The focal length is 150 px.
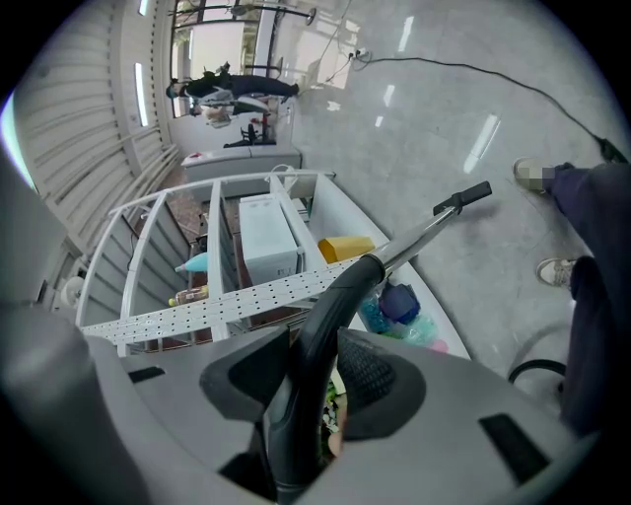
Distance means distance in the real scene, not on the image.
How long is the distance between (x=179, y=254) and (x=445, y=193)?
1765 millimetres

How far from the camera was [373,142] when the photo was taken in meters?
0.814

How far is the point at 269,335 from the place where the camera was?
0.089 metres

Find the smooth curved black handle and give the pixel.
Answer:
[329,296]

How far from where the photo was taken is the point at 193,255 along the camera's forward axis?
1.155 metres

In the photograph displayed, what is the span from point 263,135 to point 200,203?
9.212 feet

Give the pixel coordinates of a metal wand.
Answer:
(424,232)

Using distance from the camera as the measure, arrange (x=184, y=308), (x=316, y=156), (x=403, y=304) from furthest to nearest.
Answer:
(x=316, y=156), (x=403, y=304), (x=184, y=308)

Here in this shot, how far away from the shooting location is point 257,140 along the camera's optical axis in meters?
3.050

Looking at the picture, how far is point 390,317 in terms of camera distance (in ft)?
2.238

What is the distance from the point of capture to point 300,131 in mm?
1664

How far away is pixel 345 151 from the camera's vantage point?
1.067 meters

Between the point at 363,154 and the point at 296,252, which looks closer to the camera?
the point at 296,252

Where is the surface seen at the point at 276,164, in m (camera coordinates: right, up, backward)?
(-0.485, 1.183, -1.727)

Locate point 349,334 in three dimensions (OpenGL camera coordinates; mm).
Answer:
(24, -55, -94)

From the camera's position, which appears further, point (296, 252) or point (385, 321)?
point (385, 321)

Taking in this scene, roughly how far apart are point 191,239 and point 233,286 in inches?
36.73

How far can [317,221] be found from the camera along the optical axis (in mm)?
1424

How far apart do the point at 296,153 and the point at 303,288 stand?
74.82 inches
